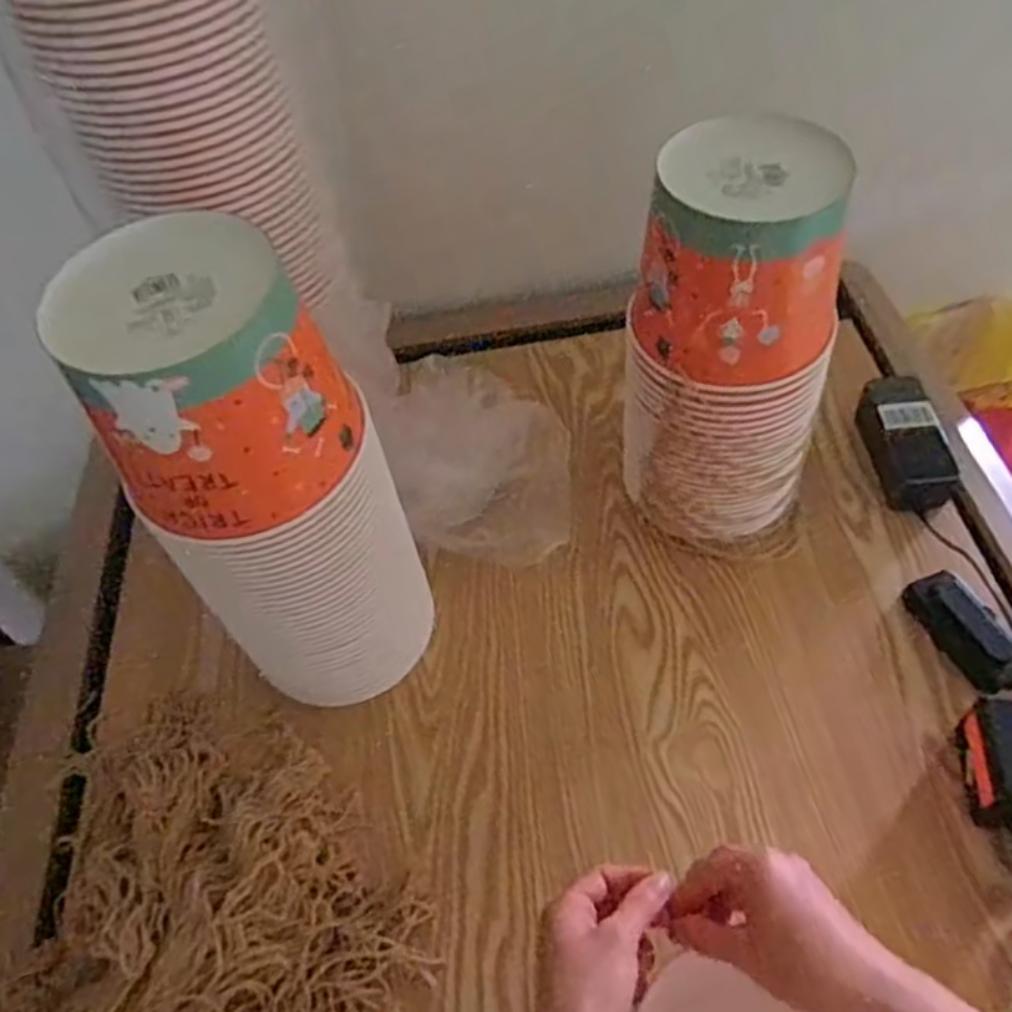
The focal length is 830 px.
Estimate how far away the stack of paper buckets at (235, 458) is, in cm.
57.2
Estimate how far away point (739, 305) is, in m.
0.61
